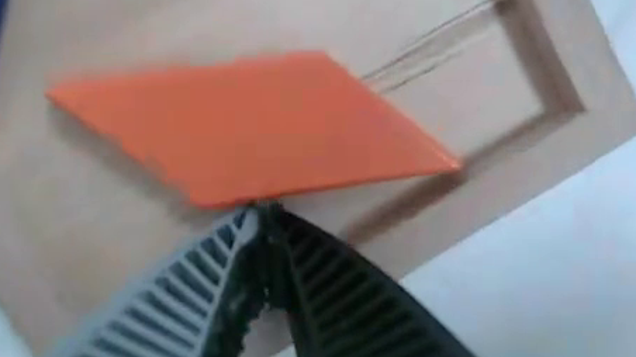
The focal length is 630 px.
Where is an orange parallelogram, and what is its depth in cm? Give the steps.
Position in the image: (253, 127)
Edge pixels: (245, 59), (262, 199)
Apparent span = √((262 - 245)² + (199 - 59)²) = 141 px
Real span ≈ 2.6 cm
Distance = focal length · real span / apparent span = 630 · 2.6 / 141 = 11.6 cm
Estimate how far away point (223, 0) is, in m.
0.116
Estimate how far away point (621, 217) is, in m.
0.127
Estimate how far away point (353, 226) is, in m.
0.122
